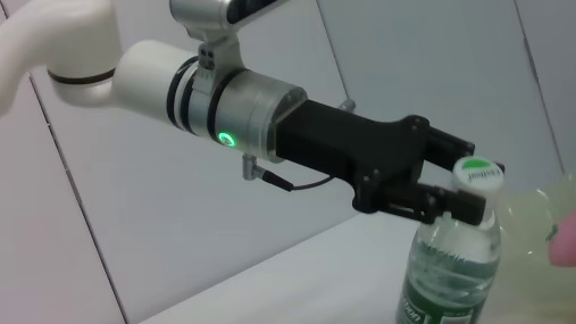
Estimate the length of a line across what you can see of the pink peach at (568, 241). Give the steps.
Physical size ≈ 4.3 cm
Opposite edges: (563, 218), (575, 266)
Size in pixels = √((575 − 563)² + (266 − 218)²) = 49 px
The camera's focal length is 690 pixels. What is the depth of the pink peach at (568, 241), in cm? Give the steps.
Depth = focal length × physical size ÷ size in pixels = 690 × 4.3 ÷ 49 = 60.6 cm
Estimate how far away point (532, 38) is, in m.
0.713
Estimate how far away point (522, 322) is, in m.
0.557
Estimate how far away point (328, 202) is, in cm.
103.9
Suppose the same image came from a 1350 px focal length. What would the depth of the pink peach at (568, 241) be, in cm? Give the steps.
Depth = focal length × physical size ÷ size in pixels = 1350 × 4.3 ÷ 49 = 118.5 cm
